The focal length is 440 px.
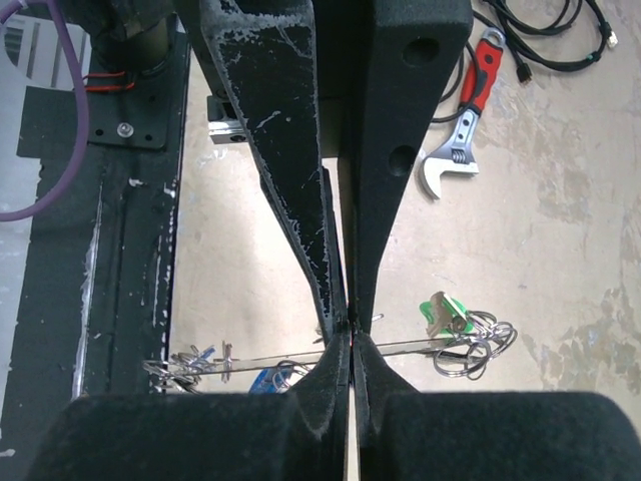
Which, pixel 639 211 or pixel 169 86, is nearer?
pixel 169 86

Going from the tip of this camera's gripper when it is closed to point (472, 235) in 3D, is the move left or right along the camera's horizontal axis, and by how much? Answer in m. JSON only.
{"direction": "right", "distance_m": 0.160}

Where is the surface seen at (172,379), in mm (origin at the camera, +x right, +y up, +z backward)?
(-125, -119, -380)

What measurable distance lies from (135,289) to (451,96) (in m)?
0.40

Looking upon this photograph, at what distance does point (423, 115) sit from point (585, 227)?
0.51 m

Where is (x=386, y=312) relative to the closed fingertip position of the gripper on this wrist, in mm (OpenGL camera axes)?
(56, -45, -289)

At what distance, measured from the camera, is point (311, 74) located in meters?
0.09

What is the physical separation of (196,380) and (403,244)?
239 mm

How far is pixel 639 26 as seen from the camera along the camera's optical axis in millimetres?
622

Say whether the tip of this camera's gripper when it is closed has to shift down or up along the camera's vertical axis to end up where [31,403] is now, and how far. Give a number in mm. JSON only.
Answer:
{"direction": "down", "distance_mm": 98}

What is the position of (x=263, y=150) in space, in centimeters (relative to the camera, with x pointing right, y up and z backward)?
(-1.3, 2.2, -10.7)

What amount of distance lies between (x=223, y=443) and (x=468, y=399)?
0.02 meters

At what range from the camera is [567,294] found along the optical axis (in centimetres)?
48.9

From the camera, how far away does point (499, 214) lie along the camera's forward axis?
0.49 meters

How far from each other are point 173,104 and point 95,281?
0.585ft

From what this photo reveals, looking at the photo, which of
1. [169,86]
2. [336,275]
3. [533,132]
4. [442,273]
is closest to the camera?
[336,275]

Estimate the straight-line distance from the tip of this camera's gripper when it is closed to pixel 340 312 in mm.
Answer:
6

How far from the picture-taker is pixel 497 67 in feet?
1.71

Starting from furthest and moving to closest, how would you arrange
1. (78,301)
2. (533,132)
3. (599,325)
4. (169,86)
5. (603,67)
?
(603,67) → (533,132) → (599,325) → (169,86) → (78,301)

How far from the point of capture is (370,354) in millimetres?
110

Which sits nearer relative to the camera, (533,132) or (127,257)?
(127,257)

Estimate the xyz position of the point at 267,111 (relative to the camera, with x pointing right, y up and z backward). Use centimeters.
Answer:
(-1.2, 2.9, -9.9)

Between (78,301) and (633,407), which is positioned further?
(633,407)

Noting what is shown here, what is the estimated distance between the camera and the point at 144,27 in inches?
13.33

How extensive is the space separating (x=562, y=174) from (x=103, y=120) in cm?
51.4

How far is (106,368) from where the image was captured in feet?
1.22

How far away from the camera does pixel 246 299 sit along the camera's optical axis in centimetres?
41.2
